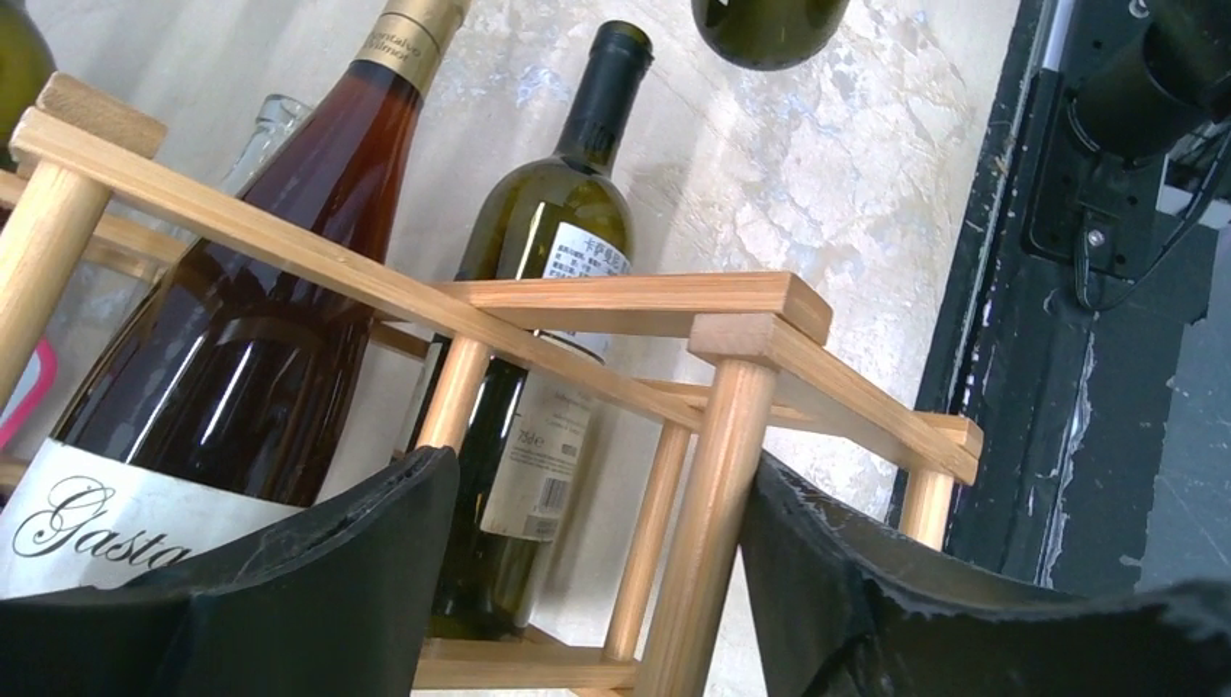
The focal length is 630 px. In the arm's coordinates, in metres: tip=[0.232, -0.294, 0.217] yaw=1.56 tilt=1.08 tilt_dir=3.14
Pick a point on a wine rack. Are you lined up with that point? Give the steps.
Wine rack: at (749, 318)
Spot straight below the gripper: (608, 492)
Gap right in the picture: about 0.032 m
Gap up in the picture: about 0.024 m
Picture right, in the arm's axes = (cos(yaw), sin(yaw)) = (cos(1.56), sin(1.56)) = (0.011, 1.000)
Picture up, in the arm's axes = (-sin(yaw), cos(yaw)) = (-1.000, 0.011)
Move = gap right * picture right + gap up * picture up = 0.032 * (0.011, 1.000) + 0.024 * (-1.000, 0.011) = (-0.024, 0.032) m
Target = tip + move = (0.232, -0.294) + (-0.024, 0.032) = (0.208, -0.262) m
Length of the move = sqrt((-0.024)^2 + 0.032^2) = 0.040 m
Lined up (within 0.02 m)? 0.040 >= 0.02, so no
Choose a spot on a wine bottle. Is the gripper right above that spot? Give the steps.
Wine bottle: at (186, 453)
Spot straight below the gripper: (608, 492)
Gap right in the picture: about -0.116 m
Gap up in the picture: about 0.003 m
Picture right, in the arm's axes = (cos(yaw), sin(yaw)) = (cos(1.56), sin(1.56)) = (0.011, 1.000)
Picture up, in the arm's axes = (-sin(yaw), cos(yaw)) = (-1.000, 0.011)
Move = gap right * picture right + gap up * picture up = -0.116 * (0.011, 1.000) + 0.003 * (-1.000, 0.011) = (-0.004, -0.116) m
Target = tip + move = (0.232, -0.294) + (-0.004, -0.116) = (0.228, -0.410) m
Length of the move = sqrt((-0.004)^2 + (-0.116)^2) = 0.116 m
Lined up (within 0.02 m)? 0.116 >= 0.02, so no
